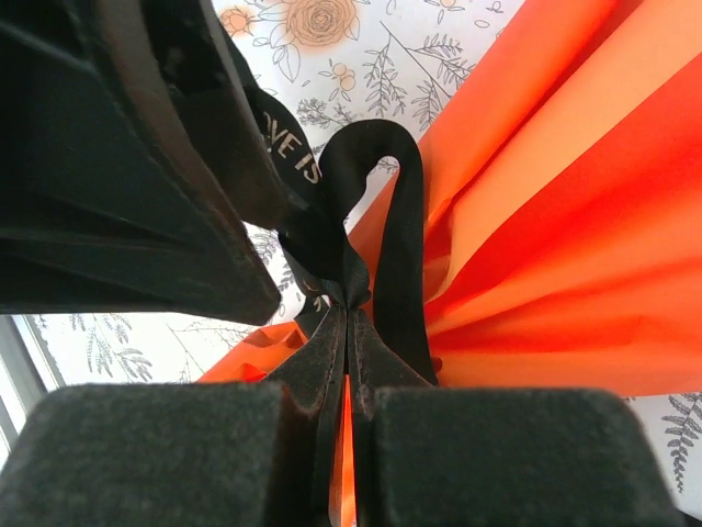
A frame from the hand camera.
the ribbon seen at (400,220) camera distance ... 0.17 meters.
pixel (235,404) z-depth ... 0.03 meters.
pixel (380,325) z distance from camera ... 0.17 meters.
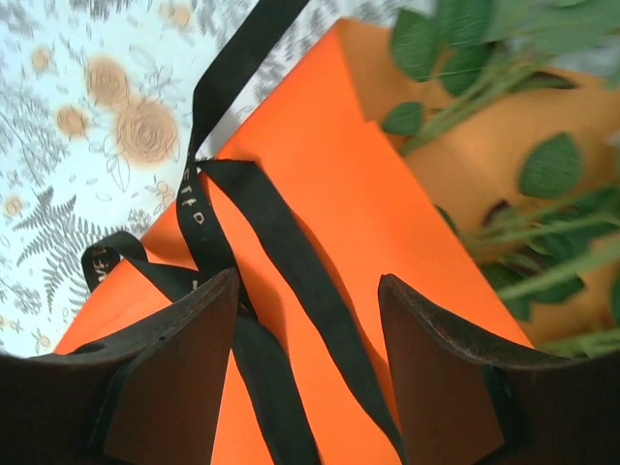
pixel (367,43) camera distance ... 0.22 meters.
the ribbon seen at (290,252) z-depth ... 0.22 meters.
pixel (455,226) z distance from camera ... 0.24 meters.
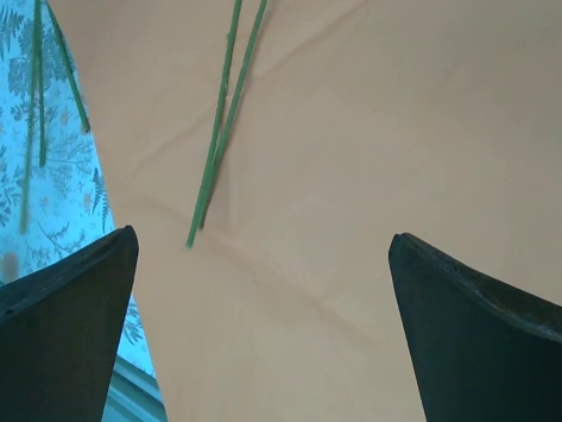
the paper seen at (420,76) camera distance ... 0.31 meters.
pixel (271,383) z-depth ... 0.36 meters.
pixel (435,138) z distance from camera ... 0.30 meters.
